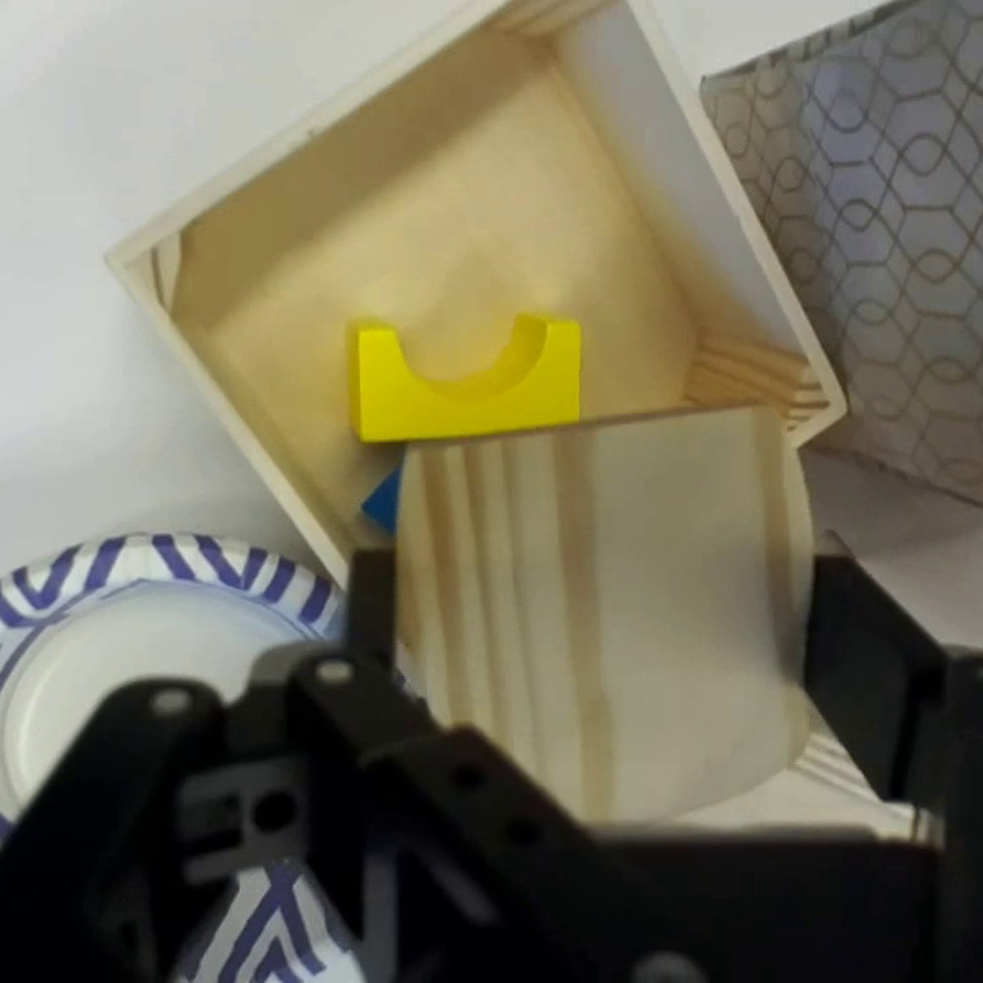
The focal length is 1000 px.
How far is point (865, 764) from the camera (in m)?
0.138
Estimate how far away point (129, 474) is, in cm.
28.4
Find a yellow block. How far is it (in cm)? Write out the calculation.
Position in the image: (516, 396)
Endpoints: (351, 381), (578, 373)
Apparent span = √((578 - 351)² + (381 - 373)²) = 227 px
Actual span ≈ 6.3 cm
Depth = focal length · actual span / apparent span = 1000 · 6.3 / 227 = 27.8 cm
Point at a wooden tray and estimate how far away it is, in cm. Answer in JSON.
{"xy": [504, 184], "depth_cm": 28.0}
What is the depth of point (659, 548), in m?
0.158
